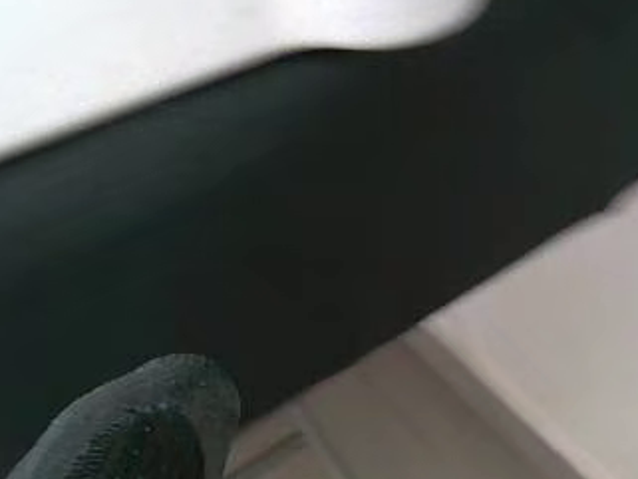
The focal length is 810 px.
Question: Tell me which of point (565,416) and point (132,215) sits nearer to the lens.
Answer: point (132,215)

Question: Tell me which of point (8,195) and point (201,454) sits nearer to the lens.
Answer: point (201,454)

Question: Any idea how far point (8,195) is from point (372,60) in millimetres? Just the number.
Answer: 94

